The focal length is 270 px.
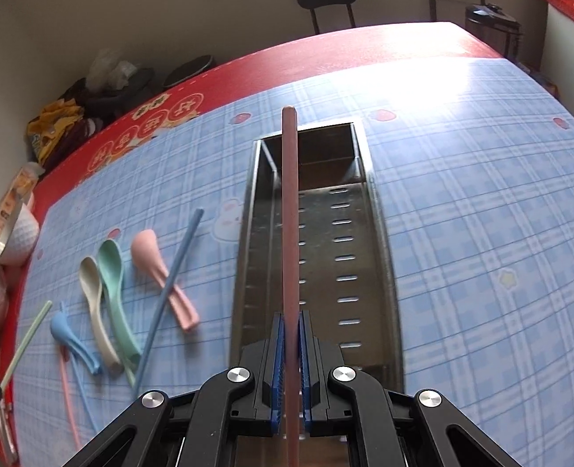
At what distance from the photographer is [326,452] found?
13.0cm

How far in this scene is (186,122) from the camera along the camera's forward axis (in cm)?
38.5

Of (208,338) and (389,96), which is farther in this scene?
(389,96)

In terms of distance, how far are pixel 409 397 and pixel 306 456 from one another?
0.116 metres

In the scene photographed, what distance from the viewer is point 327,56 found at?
0.383 metres

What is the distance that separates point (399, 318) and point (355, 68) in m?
0.360

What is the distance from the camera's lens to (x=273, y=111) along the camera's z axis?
1.069ft

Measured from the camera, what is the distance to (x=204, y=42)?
3.138ft

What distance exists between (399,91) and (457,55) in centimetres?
19.1

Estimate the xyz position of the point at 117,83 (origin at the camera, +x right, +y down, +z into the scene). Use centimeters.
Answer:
(-67.5, -62.1, 82.3)

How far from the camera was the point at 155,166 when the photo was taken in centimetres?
34.5

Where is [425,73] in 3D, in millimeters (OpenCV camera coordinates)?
(192, -230, 300)

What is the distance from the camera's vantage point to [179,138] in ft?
1.194

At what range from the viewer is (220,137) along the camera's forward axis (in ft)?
1.080

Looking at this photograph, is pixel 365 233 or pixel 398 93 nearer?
pixel 365 233

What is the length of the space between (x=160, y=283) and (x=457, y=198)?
0.270 metres

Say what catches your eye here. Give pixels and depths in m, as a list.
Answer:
- spoons (114, 291): 0.231 m
- pink chopstick (289, 211): 0.121 m
- metal utensil tray (353, 246): 0.200 m

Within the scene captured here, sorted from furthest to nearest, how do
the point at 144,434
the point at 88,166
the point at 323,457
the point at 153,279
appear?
the point at 88,166 → the point at 153,279 → the point at 323,457 → the point at 144,434
